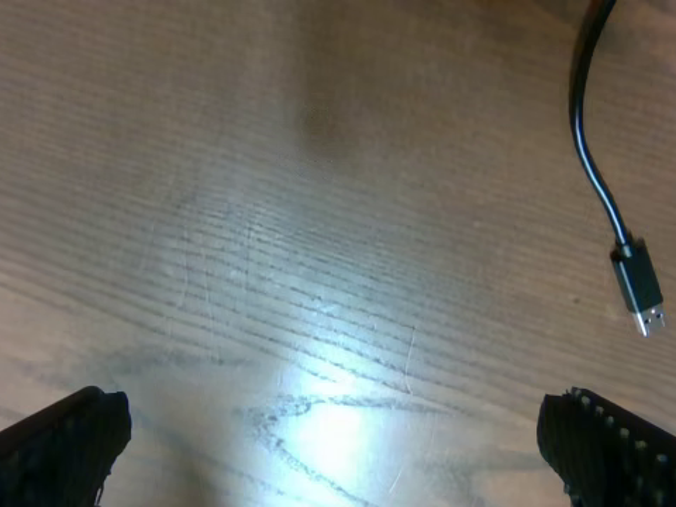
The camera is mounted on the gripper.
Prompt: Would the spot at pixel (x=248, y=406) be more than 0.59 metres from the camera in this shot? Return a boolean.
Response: False

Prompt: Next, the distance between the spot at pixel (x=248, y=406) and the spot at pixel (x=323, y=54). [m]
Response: 0.177

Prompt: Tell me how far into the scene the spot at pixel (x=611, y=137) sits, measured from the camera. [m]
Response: 0.196

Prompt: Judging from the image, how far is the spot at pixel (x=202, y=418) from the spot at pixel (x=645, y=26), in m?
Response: 0.275

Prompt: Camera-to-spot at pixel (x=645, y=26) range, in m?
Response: 0.183

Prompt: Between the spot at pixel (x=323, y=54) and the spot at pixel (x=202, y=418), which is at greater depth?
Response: spot at pixel (x=202, y=418)

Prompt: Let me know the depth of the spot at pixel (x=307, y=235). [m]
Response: 0.214

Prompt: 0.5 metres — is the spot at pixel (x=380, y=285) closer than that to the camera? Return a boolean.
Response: True

